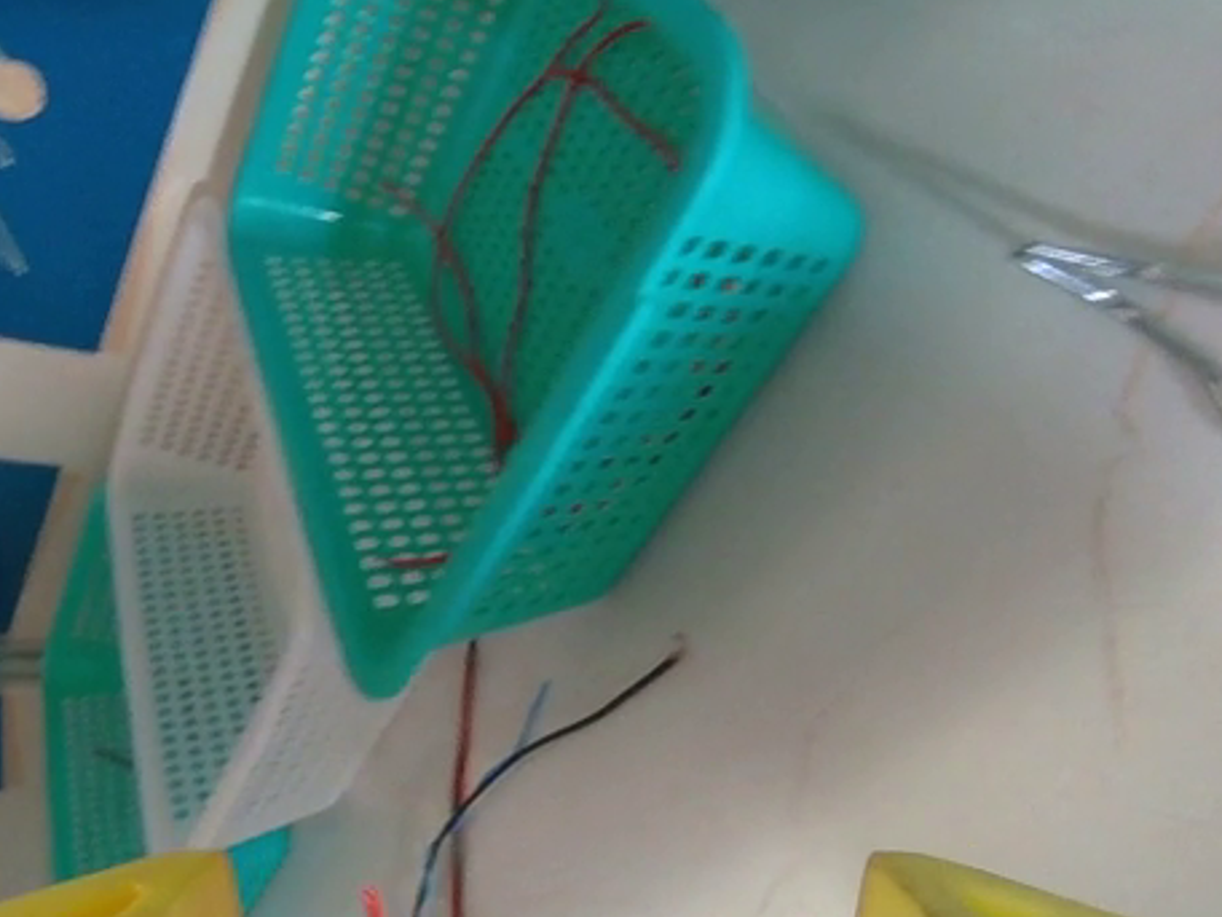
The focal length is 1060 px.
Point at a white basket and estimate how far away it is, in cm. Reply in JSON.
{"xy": [255, 727], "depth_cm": 47.9}
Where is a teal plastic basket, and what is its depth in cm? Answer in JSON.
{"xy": [684, 242], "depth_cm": 27.0}
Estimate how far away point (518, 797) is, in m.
0.486
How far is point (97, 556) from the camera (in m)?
0.865
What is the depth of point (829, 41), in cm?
36.8
